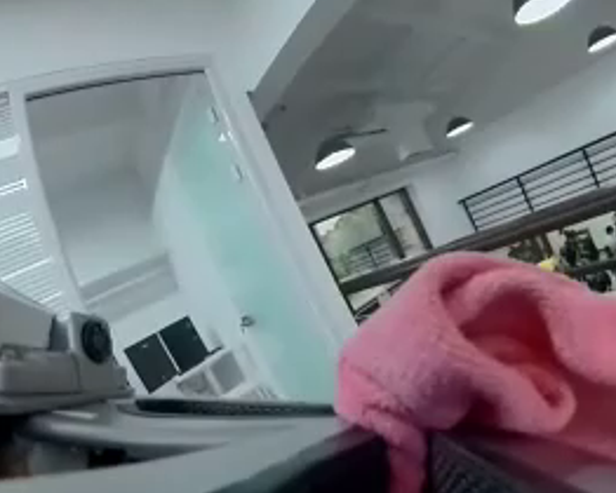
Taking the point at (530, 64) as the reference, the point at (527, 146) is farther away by 0.96 metres.
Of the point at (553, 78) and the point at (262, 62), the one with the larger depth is the point at (553, 78).
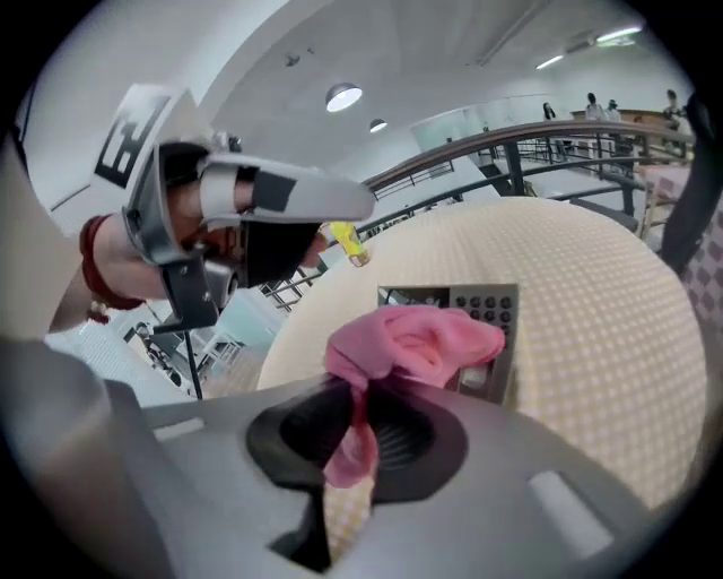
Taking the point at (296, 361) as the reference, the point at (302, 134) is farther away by 3.48 metres.
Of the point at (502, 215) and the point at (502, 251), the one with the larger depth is the point at (502, 215).
